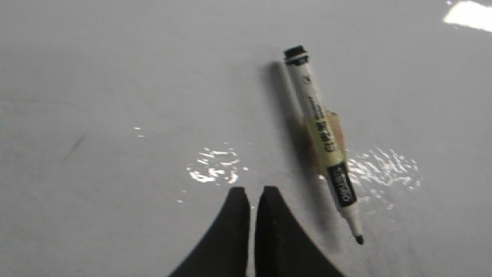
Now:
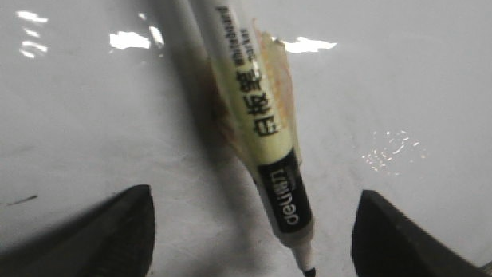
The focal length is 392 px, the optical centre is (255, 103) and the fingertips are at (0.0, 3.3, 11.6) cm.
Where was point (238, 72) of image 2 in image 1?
[316, 122]
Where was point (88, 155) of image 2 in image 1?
[252, 162]
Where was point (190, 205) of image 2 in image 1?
[295, 197]
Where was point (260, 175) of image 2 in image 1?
[328, 172]
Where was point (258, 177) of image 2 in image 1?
[327, 174]
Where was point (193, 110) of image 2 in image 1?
[296, 147]
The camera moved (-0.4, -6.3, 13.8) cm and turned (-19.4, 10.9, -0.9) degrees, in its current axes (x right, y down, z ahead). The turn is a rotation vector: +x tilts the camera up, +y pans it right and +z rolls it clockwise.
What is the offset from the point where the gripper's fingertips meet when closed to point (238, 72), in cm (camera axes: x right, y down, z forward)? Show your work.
Match in image 1: (316, 122)
Lens distortion: small
With the camera's turn undone = (316, 122) rotated by (19.4, -10.9, 0.9) degrees = (242, -13)
Parallax in y = -13 - 72 = -85 px
Pixels from centre = -13 - 103 = -116 px
Depth = (focal length × move down - pixels from centre × move ahead) / parallax = (392 × (-6.3) - (-116) × 13.8) / (-85) = (-2469.6 - (-1600.8)) / (-85) = -868.8 / (-85) = 10.2 cm
Right of the camera = (x - centre x) × depth / focal length = (238 - 255) × 10.2 / 392 = -0.4 cm
Down from the camera = (y - centre y) × depth / focal length = (72 - 103) × 10.2 / 392 = -0.8 cm
Offset = (right, down, depth) - fingertips = (-0.4, -0.8, 10.2) - (0.0, 3.3, 11.6) = (-0.4, -4.1, -1.4) cm
Would closing now pinch that exact spot? no
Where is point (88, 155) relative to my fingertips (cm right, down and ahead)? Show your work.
Match in image 1: (252, 162)
Lens distortion: small
With the camera's turn undone = (252, 162) rotated by (19.4, -10.9, 0.9) degrees = (175, 27)
Parallax in y = 27 - 155 = -128 px
Pixels from centre = 27 - 103 = -76 px
Depth = (focal length × move down - pixels from centre × move ahead) / parallax = (392 × (-6.3) - (-76) × 13.8) / (-128) = (-2469.6 - (-1048.8)) / (-128) = -1420.8 / (-128) = 11.1 cm
Right of the camera = (x - centre x) × depth / focal length = (88 - 255) × 11.1 / 392 = -4.7 cm
Down from the camera = (y - centre y) × depth / focal length = (155 - 103) × 11.1 / 392 = 1.5 cm
Offset = (right, down, depth) - fingertips = (-4.7, 1.5, 11.1) - (0.0, 3.3, 11.6) = (-4.7, -1.8, -0.5) cm
Would closing now pinch that exact spot? maybe
